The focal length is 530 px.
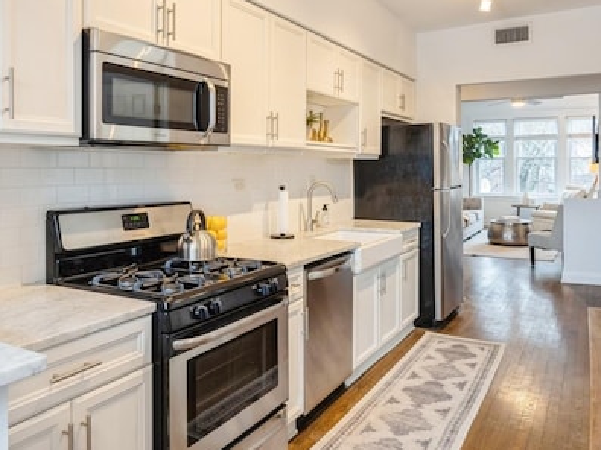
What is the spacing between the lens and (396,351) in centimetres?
403

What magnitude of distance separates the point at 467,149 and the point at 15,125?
9.87 metres

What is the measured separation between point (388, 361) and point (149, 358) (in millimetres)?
2377

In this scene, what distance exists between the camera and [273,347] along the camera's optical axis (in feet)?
7.98

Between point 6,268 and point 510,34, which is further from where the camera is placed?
point 510,34

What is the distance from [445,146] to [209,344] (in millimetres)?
3193

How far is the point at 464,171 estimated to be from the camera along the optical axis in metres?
11.4

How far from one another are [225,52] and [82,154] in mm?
840

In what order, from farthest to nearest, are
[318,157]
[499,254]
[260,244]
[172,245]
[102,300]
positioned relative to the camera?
1. [499,254]
2. [318,157]
3. [260,244]
4. [172,245]
5. [102,300]

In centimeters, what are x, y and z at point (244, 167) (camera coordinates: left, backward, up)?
(35, -327, 36)

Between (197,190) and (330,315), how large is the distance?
1.02 m

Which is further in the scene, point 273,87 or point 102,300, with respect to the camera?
point 273,87

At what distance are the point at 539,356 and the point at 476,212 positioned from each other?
7.10 meters

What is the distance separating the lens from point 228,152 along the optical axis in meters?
3.01

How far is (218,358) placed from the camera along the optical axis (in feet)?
6.82

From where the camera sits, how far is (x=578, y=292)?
19.1ft

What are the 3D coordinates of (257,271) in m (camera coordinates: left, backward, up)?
(0.18, -2.31, -0.20)

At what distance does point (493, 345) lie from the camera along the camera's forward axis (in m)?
4.13

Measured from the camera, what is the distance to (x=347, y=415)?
9.84 feet

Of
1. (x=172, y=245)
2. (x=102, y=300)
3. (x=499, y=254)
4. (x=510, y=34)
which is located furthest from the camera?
(x=499, y=254)

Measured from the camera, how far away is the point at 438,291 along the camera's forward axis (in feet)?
15.0

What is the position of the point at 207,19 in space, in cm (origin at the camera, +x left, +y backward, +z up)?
(43, -245, 97)

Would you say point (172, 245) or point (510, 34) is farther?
point (510, 34)
